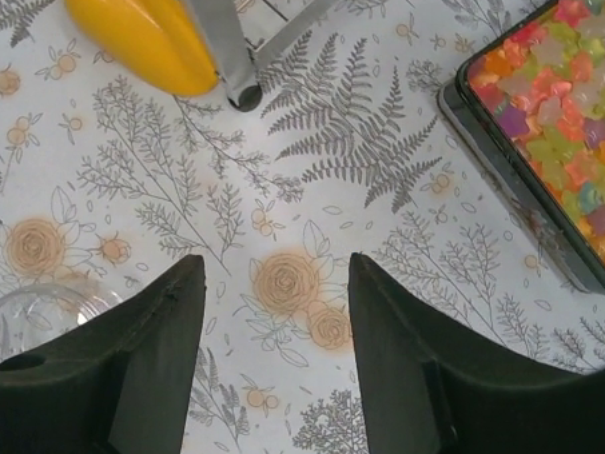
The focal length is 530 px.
Where along the depth axis is point 23,235, counting from the camera? Tell me briefly.
Answer:
The camera is 34.8 centimeters from point 23,235.
Identify the one closer to the camera: point 466,378 or point 86,294. Tell me briefly.
Answer:
I'd say point 466,378.
In this picture, how far from the camera is point 187,441? Tell me briefly.
Answer:
Maybe 34.8 centimeters.
How distant is point 466,378 from point 86,294? Tell me briefly.
Answer:
It comes to 32.9 centimeters.
Work out how far point 345,453 is from the camera's viewpoint. Tell me briefly.
Answer:
Somewhere near 35.0 centimeters.
50 centimeters — is point 486,111 closer than that to the camera? Return a boolean.
Answer:
True
Estimate the real-world distance between point 522,337 and point 345,453. Tell me briefly.
Answer:
Looks like 13.9 centimeters.
For this image, determine the depth of point 522,337. Tell me briefly.
Answer:
That's 35.3 centimeters.
